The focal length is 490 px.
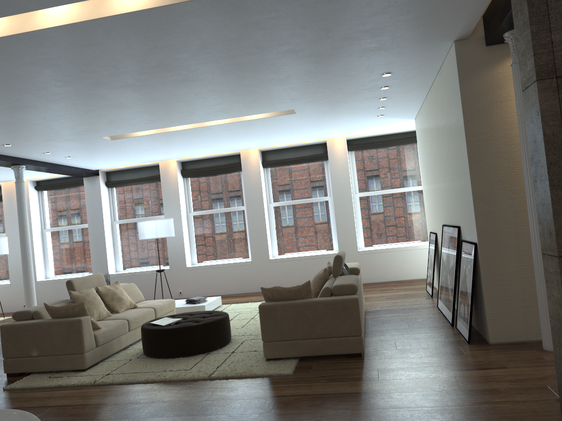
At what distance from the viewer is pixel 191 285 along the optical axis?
413 inches

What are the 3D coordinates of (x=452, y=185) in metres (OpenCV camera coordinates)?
(2.03, -0.30, 5.76)

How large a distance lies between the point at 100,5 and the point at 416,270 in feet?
25.6

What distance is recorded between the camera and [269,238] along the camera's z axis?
10.4m

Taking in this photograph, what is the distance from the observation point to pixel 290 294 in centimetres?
493

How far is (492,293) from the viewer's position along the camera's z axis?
15.5 ft

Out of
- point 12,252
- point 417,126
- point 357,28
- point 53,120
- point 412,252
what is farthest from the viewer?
point 12,252

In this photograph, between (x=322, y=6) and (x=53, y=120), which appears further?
(x=53, y=120)

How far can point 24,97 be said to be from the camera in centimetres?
517

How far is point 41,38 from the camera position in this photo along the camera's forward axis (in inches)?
148

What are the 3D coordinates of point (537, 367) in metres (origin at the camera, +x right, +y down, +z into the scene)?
(2.07, 1.27, 3.94)

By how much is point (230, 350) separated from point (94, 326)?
1578mm

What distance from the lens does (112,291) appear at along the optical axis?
6845 mm

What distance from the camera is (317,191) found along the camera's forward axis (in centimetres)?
1042

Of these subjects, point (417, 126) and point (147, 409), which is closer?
point (147, 409)

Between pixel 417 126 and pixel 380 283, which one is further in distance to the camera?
pixel 380 283

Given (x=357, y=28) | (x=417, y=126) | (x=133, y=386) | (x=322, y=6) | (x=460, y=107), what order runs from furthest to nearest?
(x=417, y=126) > (x=460, y=107) > (x=133, y=386) > (x=357, y=28) > (x=322, y=6)

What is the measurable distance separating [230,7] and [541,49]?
211 centimetres

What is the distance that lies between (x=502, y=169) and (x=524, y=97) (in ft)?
6.15

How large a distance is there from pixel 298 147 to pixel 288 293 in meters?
5.91

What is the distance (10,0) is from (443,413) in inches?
155

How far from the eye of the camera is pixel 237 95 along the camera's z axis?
5.93 m

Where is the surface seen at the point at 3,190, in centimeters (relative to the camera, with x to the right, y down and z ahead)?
(-645, -47, 1131)
